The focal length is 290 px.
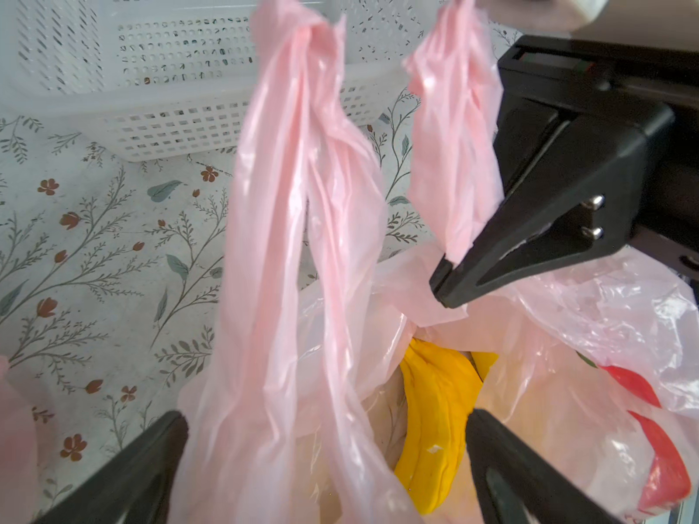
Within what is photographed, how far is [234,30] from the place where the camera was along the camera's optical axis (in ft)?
1.11

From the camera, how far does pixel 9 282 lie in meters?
0.22

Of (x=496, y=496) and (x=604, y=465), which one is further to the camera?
(x=604, y=465)

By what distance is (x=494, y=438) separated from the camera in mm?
81

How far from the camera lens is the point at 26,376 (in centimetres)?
20.9

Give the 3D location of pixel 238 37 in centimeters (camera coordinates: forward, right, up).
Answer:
(33.7, -13.2, 24.9)

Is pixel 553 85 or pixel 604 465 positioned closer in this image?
pixel 553 85

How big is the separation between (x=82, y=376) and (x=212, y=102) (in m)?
0.22

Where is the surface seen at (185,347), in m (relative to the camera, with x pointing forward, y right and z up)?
(0.236, -0.137, -0.067)

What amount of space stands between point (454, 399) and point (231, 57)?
39.2 cm

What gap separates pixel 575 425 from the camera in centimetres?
15.4

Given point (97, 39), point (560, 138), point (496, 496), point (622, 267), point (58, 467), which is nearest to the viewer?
point (496, 496)

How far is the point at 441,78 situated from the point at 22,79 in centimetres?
27.6

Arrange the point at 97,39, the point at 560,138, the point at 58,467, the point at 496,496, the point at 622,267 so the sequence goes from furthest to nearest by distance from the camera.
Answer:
the point at 97,39 > the point at 58,467 > the point at 622,267 > the point at 560,138 > the point at 496,496

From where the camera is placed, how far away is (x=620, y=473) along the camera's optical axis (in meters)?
0.14

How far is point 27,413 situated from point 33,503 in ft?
0.19

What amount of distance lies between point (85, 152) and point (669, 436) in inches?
17.78

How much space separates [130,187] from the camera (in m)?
0.27

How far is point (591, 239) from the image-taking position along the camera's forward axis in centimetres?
10.9

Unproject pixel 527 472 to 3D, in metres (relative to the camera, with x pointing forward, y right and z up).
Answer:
(0.069, 0.040, -0.045)

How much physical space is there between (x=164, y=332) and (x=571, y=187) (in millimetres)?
276

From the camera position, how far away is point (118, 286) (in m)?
0.24

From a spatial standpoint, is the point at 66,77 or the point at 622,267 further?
the point at 66,77
